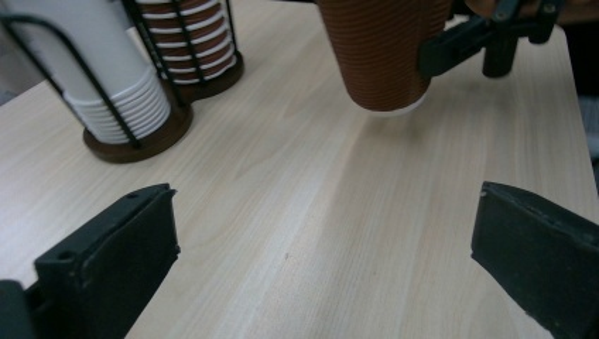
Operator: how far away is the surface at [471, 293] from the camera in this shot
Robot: Looks like 18 cm.
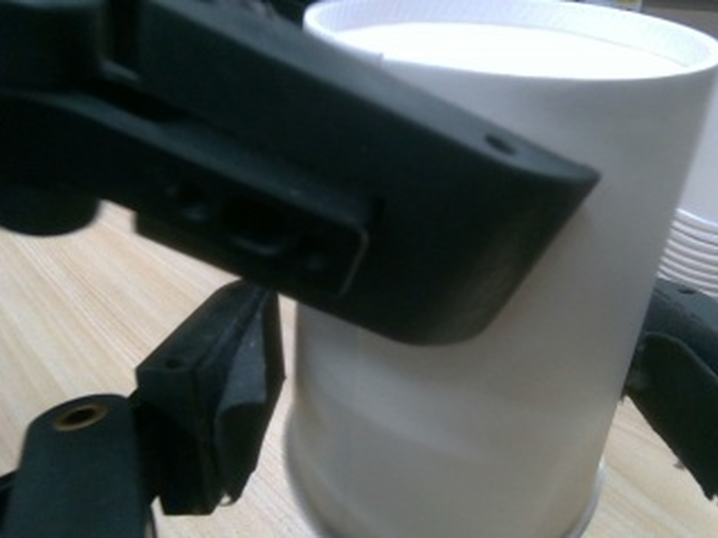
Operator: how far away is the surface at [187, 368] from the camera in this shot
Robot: Looks like 7 cm.
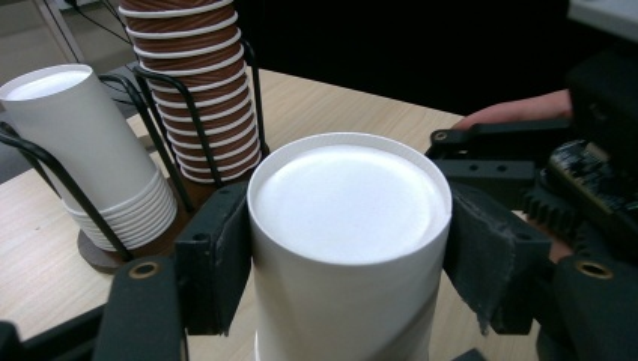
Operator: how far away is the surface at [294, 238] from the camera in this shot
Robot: Looks like 8 cm.
